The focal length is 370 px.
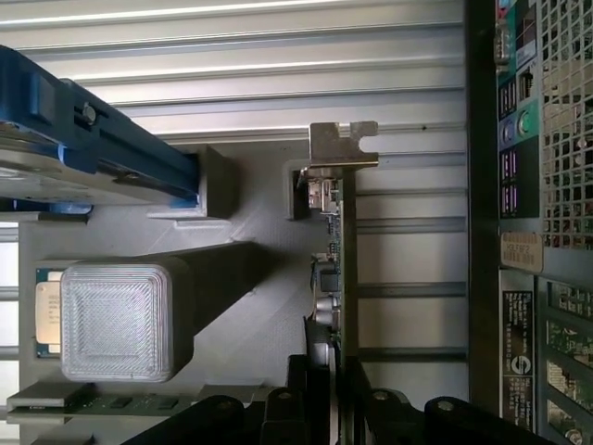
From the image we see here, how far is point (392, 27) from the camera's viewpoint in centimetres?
22.3

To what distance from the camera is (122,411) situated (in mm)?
211

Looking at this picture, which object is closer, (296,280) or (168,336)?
(168,336)

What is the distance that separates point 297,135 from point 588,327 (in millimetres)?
179

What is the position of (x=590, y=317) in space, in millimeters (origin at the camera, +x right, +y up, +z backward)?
(133, -41, -162)

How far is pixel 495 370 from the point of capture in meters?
0.20

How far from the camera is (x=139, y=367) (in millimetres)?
85

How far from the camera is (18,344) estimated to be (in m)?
0.24

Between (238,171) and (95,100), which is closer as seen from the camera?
(95,100)

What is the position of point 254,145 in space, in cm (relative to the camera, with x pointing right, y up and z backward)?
(-2.6, 5.1, -22.6)

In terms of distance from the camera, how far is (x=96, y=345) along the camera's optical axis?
86mm

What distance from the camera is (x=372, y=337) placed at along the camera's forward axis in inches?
8.82

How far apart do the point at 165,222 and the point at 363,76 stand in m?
0.15

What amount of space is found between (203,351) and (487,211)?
0.18m

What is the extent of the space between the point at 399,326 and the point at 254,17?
0.21m

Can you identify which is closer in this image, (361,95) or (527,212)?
(527,212)

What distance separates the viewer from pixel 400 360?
222mm
